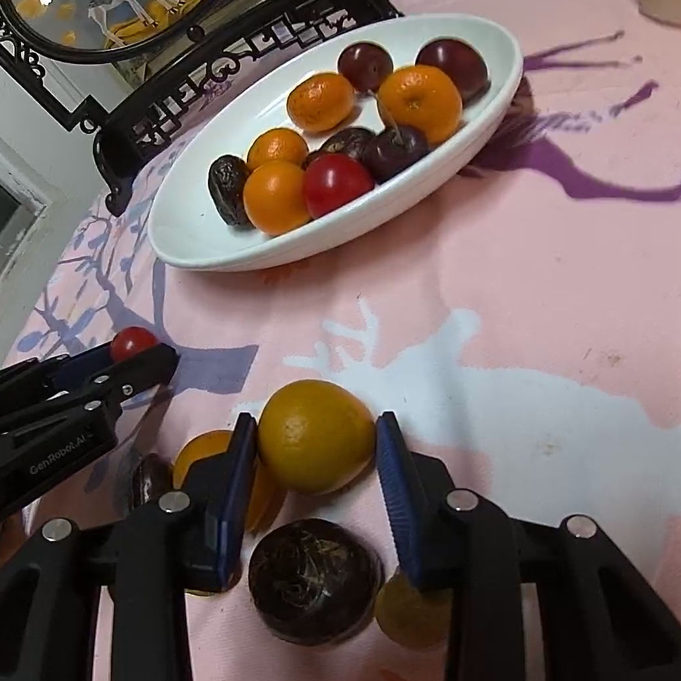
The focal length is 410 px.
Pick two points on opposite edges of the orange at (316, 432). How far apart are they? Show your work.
Physical span ≈ 3.5 cm
Edges: (313, 379), (321, 494)
Span in pixels = sqrt((321 - 313)^2 + (494 - 379)^2) = 115 px
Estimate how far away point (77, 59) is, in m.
0.329
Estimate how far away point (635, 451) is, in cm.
8.4
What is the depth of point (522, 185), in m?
0.152
